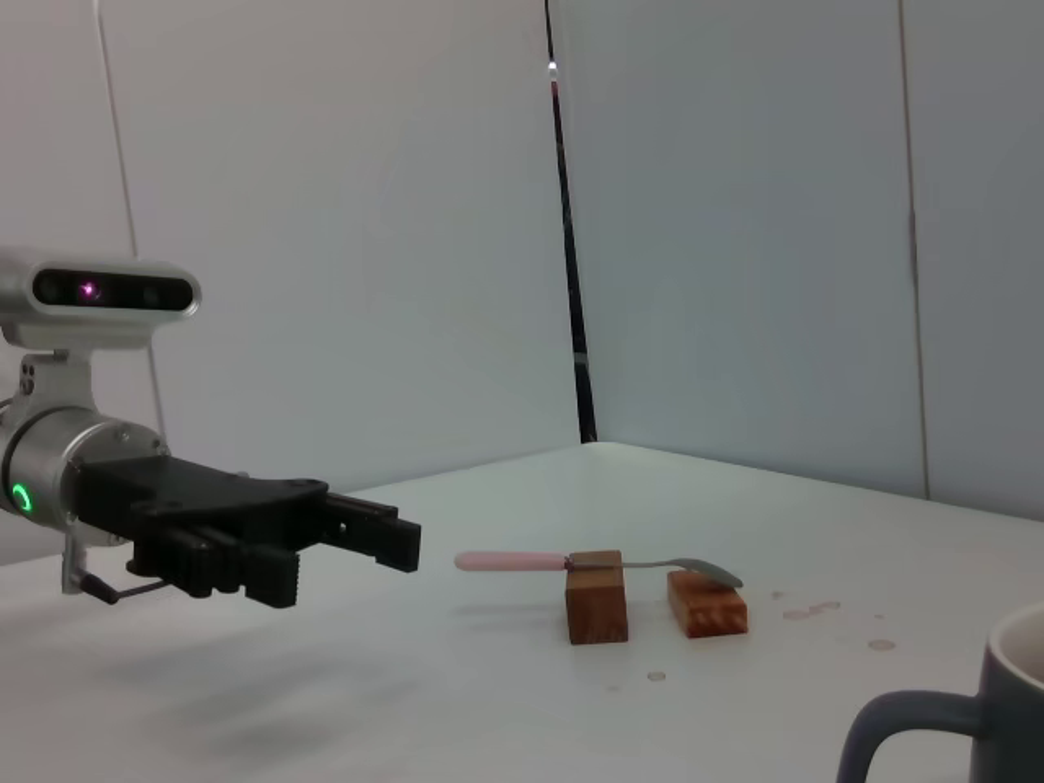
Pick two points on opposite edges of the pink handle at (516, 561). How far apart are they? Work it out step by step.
Actual span ≈ 6.1 cm
Opposite edges: (455, 561), (565, 561)
Span in the image = 565 - 455 = 110 px
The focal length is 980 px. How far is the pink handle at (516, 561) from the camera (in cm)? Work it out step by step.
Distance = focal length · actual span / span in the image = 980 · 6.1 / 110 = 54.3 cm
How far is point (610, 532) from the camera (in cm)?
70.8
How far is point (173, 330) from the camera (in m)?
0.838
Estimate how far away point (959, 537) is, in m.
0.621
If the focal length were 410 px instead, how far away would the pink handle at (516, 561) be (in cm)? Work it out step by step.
Distance = focal length · actual span / span in the image = 410 · 6.1 / 110 = 22.7 cm
